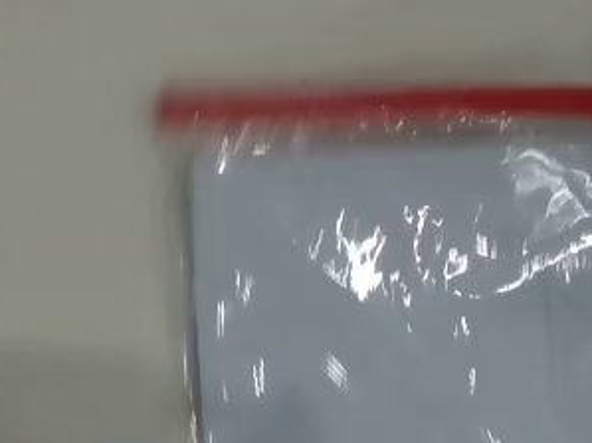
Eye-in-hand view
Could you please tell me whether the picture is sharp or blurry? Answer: The picture is blurry, as if the camera was moving.
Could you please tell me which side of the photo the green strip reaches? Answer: The strip is red, not green; it reaches the right side.
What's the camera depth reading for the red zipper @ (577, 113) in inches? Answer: roughly 15.6 inches
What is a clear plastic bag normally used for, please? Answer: Holding and protecting items
